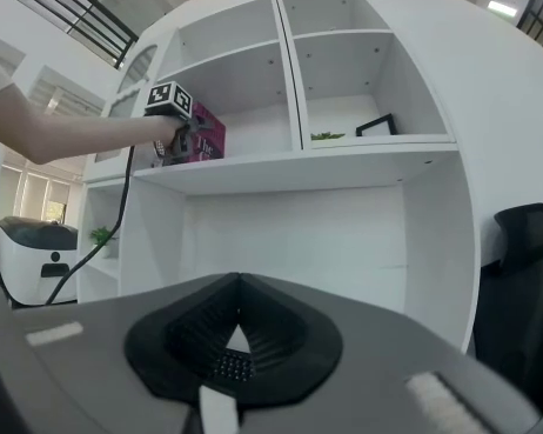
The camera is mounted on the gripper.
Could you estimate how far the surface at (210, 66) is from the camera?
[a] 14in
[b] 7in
[a] 14in
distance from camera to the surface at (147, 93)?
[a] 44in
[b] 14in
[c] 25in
[b] 14in
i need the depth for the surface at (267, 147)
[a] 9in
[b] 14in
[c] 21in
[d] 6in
[c] 21in
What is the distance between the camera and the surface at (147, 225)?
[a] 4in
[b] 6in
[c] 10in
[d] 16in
[d] 16in
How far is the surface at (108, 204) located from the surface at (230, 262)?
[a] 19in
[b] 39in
[a] 19in
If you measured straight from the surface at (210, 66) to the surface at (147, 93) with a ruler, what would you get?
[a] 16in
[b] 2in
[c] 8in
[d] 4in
[c] 8in
